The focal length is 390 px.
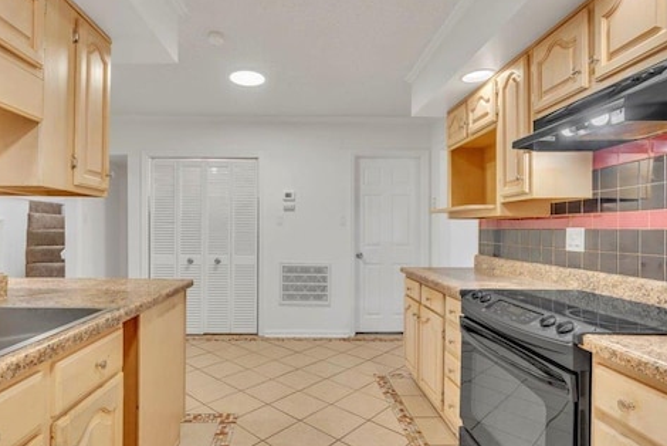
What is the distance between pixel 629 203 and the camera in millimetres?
1838

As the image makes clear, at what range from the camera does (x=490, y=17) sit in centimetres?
194

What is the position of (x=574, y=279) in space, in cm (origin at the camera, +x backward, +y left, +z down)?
(-209, -122, 29)

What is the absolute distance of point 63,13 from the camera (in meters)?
1.52

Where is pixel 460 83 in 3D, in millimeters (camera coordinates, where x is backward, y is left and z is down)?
(-2482, -759, -844)

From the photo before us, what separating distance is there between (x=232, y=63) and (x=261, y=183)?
4.98 ft

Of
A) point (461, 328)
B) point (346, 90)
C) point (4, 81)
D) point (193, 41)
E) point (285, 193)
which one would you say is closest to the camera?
point (4, 81)

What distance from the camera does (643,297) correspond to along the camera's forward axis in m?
1.68

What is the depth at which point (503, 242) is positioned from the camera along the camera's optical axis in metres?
2.84

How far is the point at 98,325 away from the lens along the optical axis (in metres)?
1.13

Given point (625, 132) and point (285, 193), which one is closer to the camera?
point (625, 132)

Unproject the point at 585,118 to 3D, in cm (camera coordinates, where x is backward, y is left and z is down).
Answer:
(-147, -88, -36)

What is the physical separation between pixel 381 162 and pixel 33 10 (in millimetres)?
3349

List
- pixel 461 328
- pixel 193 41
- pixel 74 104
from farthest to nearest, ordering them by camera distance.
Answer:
pixel 193 41 → pixel 461 328 → pixel 74 104

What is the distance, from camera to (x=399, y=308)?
4.30 metres

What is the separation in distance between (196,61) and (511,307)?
8.15ft

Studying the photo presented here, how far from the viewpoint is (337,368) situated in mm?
3202

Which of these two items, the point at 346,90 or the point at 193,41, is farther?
the point at 346,90

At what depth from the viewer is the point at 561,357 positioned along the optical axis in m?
1.22

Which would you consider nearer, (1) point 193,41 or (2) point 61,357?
(2) point 61,357

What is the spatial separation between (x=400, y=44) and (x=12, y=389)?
101 inches

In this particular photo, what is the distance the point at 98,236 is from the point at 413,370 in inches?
158

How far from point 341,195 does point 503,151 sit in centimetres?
211
